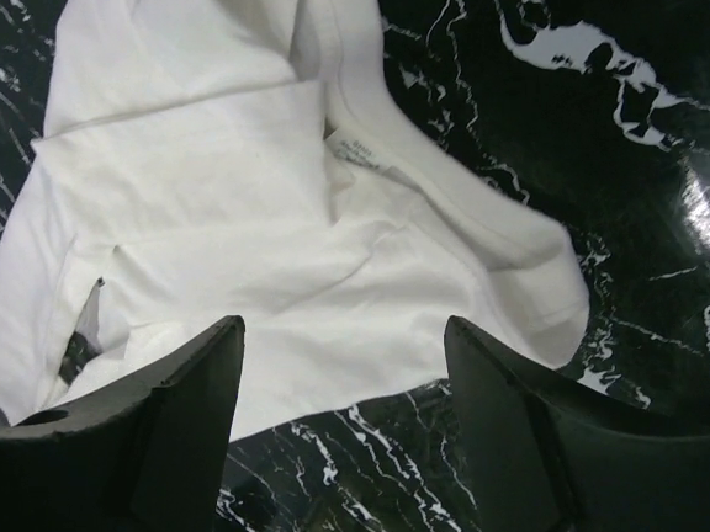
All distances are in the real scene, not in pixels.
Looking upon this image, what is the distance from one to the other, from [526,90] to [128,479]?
170mm

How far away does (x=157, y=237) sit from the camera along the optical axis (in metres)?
0.28

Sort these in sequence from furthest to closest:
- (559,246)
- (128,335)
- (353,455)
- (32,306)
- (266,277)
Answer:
(32,306), (128,335), (353,455), (266,277), (559,246)

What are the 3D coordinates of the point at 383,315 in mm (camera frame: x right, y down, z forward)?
(14, 25, 243)

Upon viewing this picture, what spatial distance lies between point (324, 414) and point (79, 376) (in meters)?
0.24

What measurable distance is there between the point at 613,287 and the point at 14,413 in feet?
2.13

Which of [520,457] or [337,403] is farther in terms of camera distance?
[337,403]

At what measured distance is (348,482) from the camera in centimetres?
34.2

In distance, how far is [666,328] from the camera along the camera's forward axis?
0.19 metres

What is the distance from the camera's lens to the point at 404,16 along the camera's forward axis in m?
0.18

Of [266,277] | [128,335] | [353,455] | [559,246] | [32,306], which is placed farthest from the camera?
[32,306]

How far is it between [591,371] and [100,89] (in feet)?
0.91

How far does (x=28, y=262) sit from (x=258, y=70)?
293 mm

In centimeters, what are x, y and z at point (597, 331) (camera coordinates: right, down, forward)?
(10.4, 2.8, 20.7)

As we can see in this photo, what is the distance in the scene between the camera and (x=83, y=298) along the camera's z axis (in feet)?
1.19

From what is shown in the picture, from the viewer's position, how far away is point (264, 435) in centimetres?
35.9

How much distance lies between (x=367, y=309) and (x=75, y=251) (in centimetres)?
20.4

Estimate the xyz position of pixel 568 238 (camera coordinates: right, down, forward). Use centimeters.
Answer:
(8.3, -1.1, 18.8)

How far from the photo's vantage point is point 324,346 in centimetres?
27.5

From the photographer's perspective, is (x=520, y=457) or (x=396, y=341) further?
(x=396, y=341)

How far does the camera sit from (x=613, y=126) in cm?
16.8

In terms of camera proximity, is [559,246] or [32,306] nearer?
[559,246]

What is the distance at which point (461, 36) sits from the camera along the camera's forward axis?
17.5cm
